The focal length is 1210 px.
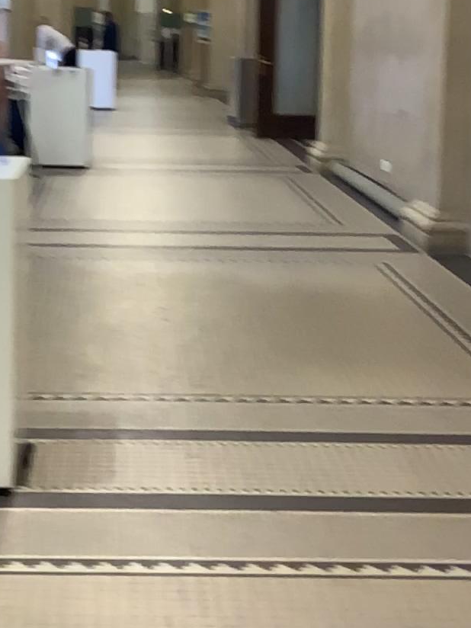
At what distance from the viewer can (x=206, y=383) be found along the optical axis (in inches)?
195

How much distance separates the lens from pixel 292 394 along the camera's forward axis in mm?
4864

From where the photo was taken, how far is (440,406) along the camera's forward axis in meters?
4.81

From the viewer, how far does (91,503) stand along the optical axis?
3795mm

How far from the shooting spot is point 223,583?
130 inches

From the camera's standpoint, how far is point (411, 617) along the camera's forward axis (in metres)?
3.17
